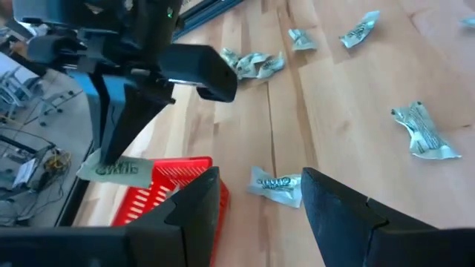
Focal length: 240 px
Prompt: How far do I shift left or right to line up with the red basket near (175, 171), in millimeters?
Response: 84 to the left

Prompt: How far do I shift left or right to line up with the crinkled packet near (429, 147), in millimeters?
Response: 138 to the right

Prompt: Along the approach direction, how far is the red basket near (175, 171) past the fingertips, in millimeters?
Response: 146

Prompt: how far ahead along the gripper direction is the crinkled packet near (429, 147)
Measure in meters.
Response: 0.076

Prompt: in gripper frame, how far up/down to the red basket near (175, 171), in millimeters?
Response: 77 down

